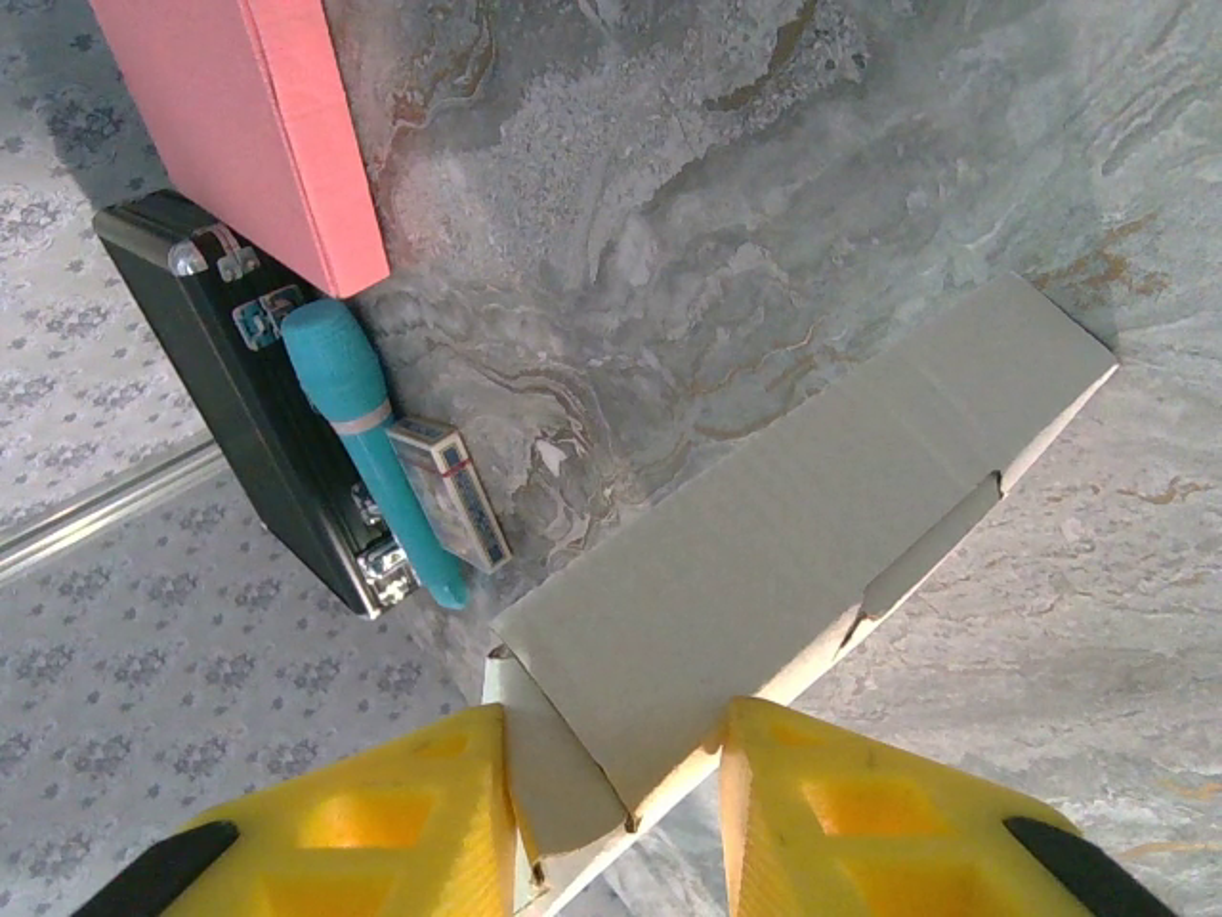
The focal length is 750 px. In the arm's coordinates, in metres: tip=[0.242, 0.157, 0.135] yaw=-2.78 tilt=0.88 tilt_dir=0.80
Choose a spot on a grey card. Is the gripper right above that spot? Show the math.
Grey card: pixel (802, 516)
Where the gripper would land: (622, 741)
Offset right in the image ≈ -0.004 m
Offset up in the image ≈ 0.007 m
Image right, in the arm's axes = (cos(yaw), sin(yaw)) = (cos(-2.78), sin(-2.78)) = (-0.935, -0.354)
Image up, in the arm's axes = (-sin(yaw), cos(yaw)) = (0.354, -0.935)
Move = offset right × image right + offset up × image up = -0.004 × (-0.935, -0.354) + 0.007 × (0.354, -0.935) = (0.006, -0.005) m
Goal = tip + move = (0.242, 0.157) + (0.006, -0.005) = (0.248, 0.152) m
Distance to move = √(0.006² + (-0.005)²) = 0.008 m
Lined up (within 0.02 m)? 0.008 < 0.02, so yes
